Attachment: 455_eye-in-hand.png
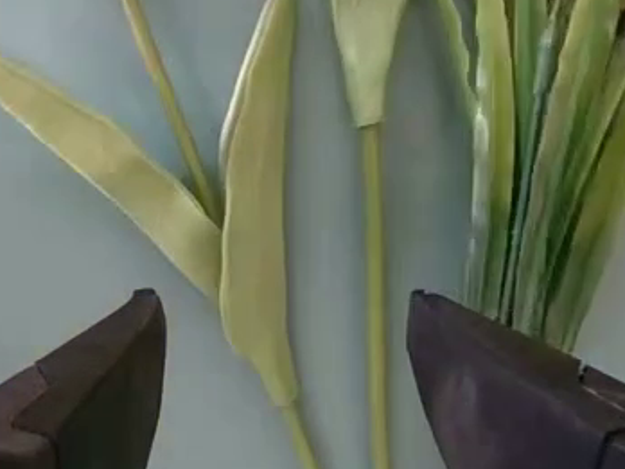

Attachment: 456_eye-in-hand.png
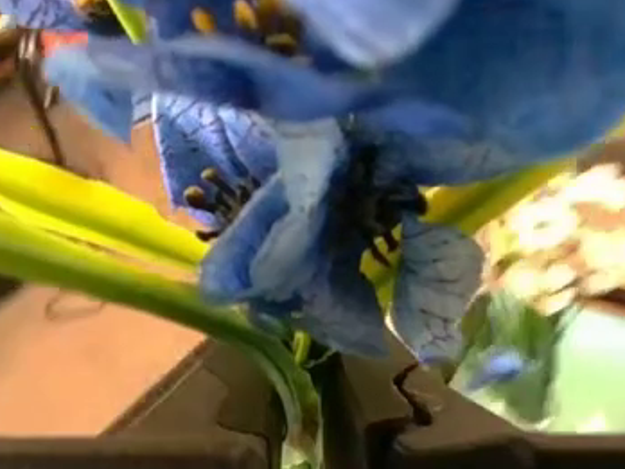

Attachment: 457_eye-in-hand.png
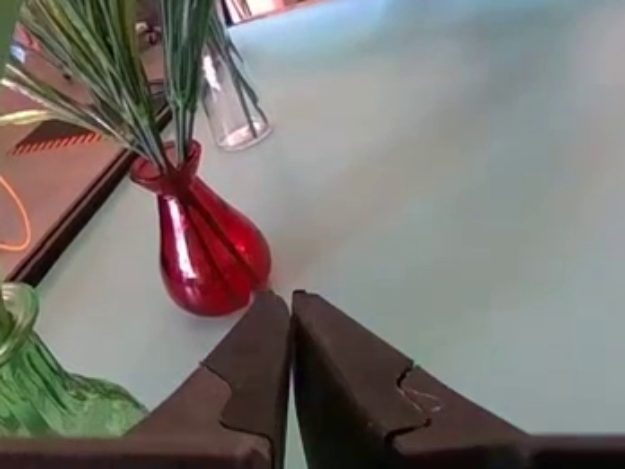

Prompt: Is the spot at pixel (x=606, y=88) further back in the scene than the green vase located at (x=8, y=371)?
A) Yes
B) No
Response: A

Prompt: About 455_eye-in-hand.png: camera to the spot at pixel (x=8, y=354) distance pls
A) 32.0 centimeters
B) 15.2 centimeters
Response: B

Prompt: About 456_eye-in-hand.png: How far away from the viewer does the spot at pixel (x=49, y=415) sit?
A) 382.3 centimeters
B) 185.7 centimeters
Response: B

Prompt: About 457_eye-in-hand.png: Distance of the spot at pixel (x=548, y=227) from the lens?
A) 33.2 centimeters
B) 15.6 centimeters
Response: A

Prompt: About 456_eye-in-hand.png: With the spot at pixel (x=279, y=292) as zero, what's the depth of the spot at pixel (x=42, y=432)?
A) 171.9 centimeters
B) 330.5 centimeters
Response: A

